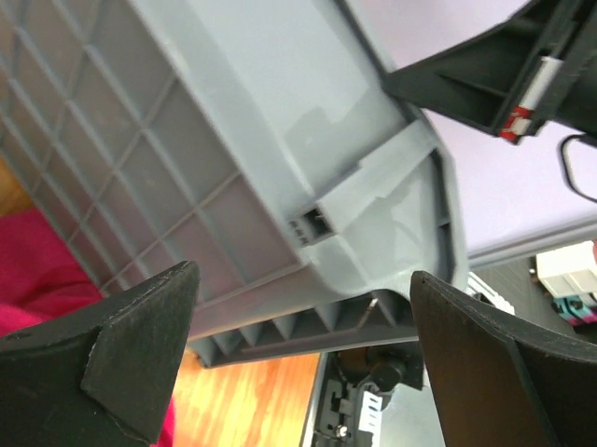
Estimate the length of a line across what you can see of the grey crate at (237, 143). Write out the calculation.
True span ≈ 35.9 cm
Edges: (22, 182), (454, 182)
Span in pixels = 454 - 22 = 432 px
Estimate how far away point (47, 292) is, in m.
0.303
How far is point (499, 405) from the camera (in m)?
0.078
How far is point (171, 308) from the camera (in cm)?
12.0
